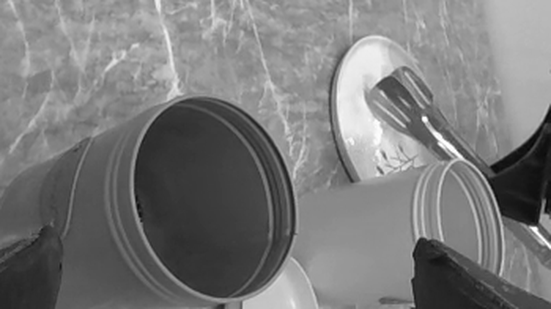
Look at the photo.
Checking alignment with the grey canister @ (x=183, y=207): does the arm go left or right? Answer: left
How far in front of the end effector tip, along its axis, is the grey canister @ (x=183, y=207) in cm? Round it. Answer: ~16 centimeters
